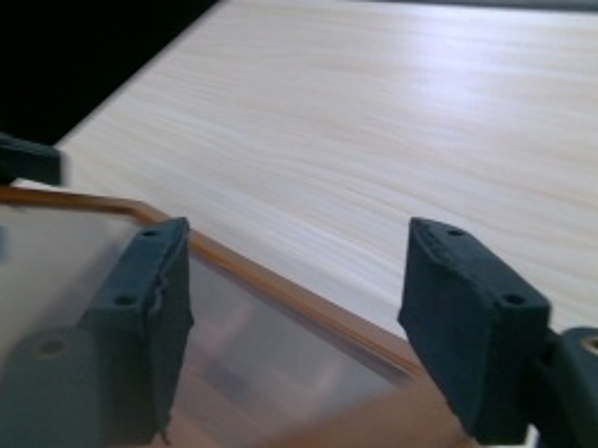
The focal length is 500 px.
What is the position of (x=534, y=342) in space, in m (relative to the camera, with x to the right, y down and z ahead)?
(0.034, 0.017, 0.076)

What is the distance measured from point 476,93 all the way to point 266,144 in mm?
177

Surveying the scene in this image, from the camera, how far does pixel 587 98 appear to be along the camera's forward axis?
1.229ft

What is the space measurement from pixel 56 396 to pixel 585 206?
334 millimetres

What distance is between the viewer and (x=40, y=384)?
0.057 m

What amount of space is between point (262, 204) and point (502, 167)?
0.581 feet

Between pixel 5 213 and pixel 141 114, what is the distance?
30.8cm

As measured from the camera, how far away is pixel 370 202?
0.373m

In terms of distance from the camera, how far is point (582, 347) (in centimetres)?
7.0

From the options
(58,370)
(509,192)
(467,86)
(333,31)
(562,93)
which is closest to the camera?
(58,370)

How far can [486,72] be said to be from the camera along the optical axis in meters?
0.424

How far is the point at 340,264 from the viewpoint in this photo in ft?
1.134

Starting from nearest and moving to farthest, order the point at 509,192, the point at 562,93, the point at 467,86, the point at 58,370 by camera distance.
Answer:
the point at 58,370 → the point at 509,192 → the point at 562,93 → the point at 467,86

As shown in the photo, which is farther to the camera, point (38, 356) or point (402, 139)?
point (402, 139)

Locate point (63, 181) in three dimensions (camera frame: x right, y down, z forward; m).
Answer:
(-0.152, -0.028, 0.311)

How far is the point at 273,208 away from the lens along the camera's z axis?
39.8 centimetres

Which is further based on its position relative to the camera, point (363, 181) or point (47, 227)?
point (363, 181)

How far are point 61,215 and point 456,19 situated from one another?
39.2cm

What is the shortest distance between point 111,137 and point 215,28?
20.4cm

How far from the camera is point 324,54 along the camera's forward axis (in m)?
0.516

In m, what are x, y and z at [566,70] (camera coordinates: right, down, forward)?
(0.202, -0.116, 0.398)

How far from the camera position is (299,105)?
1.556 feet

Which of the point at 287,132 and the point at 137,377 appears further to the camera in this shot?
the point at 287,132
